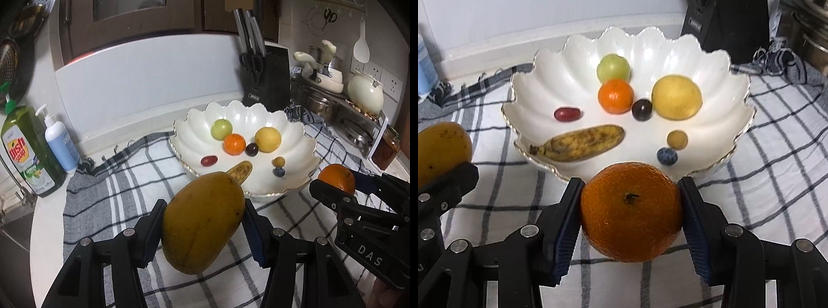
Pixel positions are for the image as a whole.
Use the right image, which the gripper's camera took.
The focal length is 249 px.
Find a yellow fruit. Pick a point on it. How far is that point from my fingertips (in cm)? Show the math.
Where the fingertips would meet: pixel (633, 186), depth ~ 12.9 cm
Yellow fruit: pixel (676, 98), depth ~ 28.2 cm
Forward = object depth - fingertip depth = 28.2 - 12.9 = 15.3 cm
Right of the fingertips ~ 5.2 cm
Down from the fingertips ~ -5.8 cm
Straight-line distance = sqrt(forward**2 + right**2 + down**2) = sqrt(15.3**2 + 5.2**2 + (-5.8)**2) = 17.2 cm
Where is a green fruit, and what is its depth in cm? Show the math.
Pixel: (612, 69)
Opposite edges: (596, 69), (630, 67)
Apparent size = sqrt((630 - 596)**2 + (69 - 67)**2) = 34 px
Actual size ~ 4.9 cm
Depth = focal length * actual size / apparent size = 249 * 4.9 / 34 = 35.9 cm
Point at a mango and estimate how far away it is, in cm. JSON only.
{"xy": [432, 159], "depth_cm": 11.0}
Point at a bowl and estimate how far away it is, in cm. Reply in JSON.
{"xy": [730, 86], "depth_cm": 29.3}
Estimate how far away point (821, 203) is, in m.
0.216
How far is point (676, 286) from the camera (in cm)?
17.4
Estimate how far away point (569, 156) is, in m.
0.239
